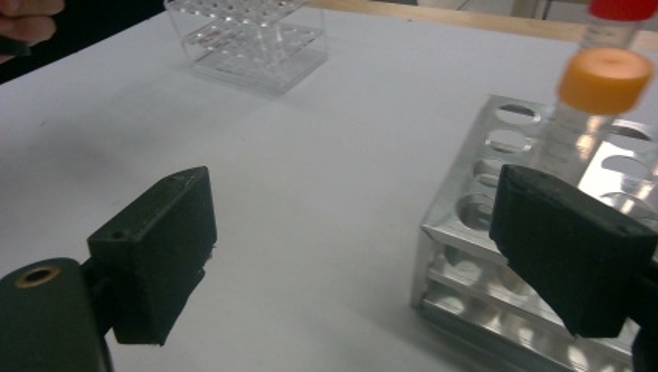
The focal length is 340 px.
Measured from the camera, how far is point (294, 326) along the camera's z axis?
0.599 feet

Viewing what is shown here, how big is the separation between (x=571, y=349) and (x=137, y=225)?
0.569ft

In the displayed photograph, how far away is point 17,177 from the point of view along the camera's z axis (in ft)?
0.97

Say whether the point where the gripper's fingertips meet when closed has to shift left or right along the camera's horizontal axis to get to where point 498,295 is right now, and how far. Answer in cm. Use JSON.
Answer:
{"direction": "right", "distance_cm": 6.2}

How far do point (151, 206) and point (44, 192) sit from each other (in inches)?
11.22

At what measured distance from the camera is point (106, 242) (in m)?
0.06

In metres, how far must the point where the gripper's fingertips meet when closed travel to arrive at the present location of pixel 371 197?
0.13

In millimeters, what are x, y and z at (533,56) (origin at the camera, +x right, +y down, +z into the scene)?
(211, -133, 345)

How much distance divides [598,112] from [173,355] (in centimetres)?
21.2

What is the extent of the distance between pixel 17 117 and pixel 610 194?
1.697 feet

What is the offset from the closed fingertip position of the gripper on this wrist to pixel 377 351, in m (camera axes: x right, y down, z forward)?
(0.016, 0.077, 0.057)

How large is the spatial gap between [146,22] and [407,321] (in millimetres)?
600

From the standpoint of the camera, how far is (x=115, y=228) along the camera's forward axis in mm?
66

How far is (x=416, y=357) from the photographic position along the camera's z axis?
0.17m

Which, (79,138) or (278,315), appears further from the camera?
(79,138)

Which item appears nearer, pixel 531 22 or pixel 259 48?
pixel 259 48

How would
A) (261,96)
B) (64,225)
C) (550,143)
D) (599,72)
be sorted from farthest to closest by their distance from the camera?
(261,96) → (64,225) → (550,143) → (599,72)

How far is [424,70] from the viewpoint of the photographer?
0.35 metres

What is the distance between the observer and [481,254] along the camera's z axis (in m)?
0.12

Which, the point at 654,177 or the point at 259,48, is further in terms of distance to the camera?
the point at 259,48

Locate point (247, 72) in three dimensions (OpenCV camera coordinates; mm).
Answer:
(-87, -122, 360)

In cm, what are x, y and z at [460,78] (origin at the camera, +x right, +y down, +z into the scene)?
(13.0, -10.6, 33.2)

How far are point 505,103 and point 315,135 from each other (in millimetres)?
156

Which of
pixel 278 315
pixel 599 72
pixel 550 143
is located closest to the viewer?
pixel 599 72

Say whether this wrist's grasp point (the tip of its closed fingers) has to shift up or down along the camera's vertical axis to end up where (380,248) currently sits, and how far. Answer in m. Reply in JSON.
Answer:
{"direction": "down", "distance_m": 0.033}

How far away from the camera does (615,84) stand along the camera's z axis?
0.300ft

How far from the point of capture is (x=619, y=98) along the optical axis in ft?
0.31
